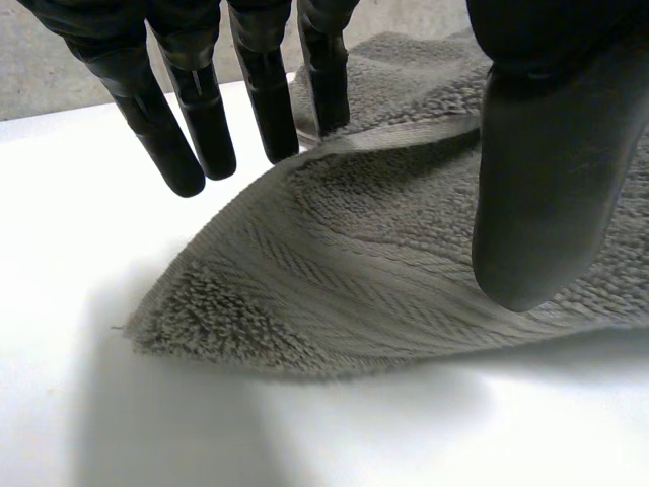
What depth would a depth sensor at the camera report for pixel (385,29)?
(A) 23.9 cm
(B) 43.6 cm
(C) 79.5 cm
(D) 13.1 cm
C
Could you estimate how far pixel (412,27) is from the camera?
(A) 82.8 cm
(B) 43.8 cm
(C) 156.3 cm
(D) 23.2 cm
A
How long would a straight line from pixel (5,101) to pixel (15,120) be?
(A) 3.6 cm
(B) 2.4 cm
A
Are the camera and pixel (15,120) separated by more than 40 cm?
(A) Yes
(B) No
A
